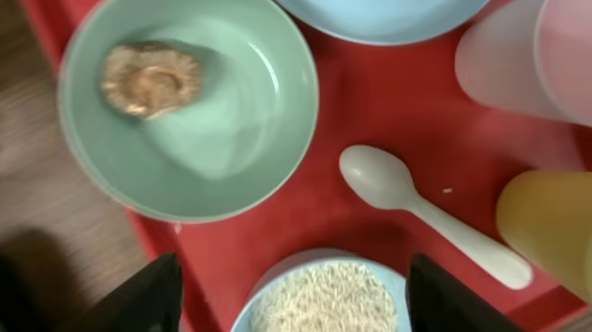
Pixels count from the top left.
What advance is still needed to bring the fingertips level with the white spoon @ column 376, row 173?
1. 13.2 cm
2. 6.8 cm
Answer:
1.
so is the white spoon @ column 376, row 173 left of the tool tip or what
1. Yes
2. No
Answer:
2.
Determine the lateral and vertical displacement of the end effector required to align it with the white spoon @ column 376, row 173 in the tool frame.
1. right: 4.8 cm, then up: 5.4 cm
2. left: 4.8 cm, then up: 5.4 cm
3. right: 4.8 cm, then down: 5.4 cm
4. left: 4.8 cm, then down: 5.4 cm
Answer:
3.
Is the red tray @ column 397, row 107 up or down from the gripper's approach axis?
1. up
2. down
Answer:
2.
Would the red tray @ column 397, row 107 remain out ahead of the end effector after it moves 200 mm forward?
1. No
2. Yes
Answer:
1.
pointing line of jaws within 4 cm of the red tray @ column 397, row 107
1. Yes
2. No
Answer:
2.
